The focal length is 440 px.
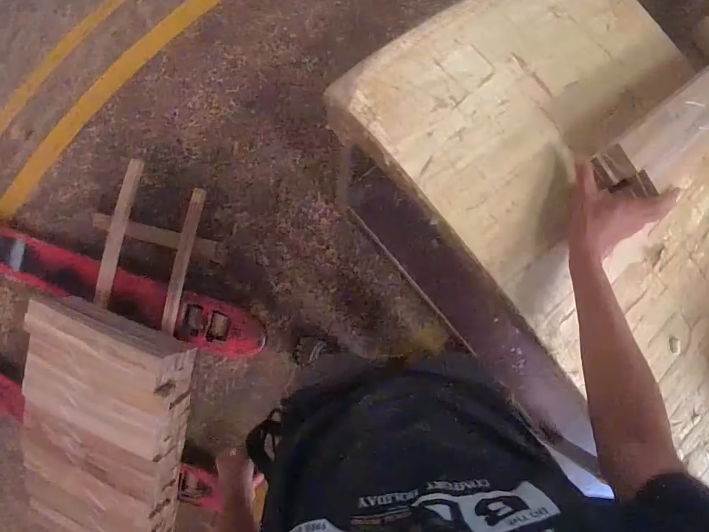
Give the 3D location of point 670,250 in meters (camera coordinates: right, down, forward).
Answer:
(0.473, -0.027, 0.535)

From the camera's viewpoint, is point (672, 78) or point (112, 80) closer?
point (672, 78)

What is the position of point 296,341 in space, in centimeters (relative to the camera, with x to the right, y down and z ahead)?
(-18.5, 23.7, 137.2)

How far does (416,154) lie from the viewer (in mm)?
529

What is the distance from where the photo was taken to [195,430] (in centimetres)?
134.2

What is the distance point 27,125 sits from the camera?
4.432 feet

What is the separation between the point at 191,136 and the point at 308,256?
59.2 cm

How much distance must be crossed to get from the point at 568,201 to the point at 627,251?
4.71 inches

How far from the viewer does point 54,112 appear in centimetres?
137.7

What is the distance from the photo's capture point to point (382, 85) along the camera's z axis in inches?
20.98

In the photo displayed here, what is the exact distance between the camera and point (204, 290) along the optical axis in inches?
53.62

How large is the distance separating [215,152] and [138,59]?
1.894 feet

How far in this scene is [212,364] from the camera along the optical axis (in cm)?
134.8

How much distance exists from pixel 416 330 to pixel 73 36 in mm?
1769

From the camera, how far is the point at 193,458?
4.403 ft

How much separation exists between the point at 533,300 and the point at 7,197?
1.86 metres

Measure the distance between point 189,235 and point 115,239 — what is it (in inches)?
9.78

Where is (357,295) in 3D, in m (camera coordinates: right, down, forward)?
(0.009, 0.093, 1.373)

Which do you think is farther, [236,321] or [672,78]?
[236,321]

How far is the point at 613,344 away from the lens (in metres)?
0.39
